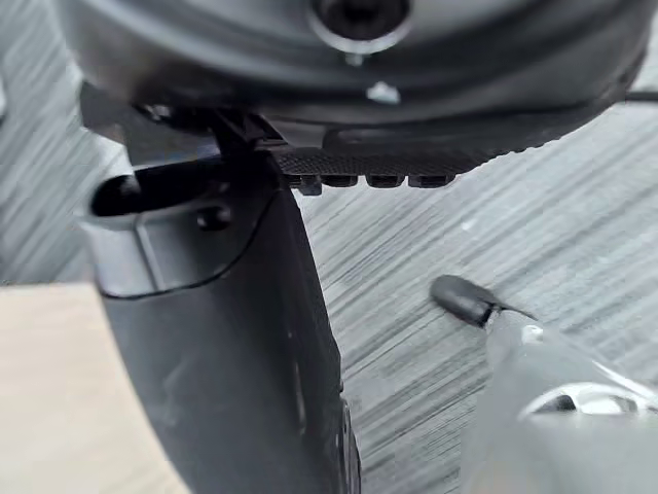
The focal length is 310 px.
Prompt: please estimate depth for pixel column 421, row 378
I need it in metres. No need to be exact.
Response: 0.62 metres

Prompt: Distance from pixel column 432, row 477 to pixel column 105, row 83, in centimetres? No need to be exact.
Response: 76 centimetres

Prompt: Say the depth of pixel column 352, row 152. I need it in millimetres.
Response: 62 millimetres

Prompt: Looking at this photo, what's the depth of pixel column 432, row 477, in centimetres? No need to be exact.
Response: 61 centimetres

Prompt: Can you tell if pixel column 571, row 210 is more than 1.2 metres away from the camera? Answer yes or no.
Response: No

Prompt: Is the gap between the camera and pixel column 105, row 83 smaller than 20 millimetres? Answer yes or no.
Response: No

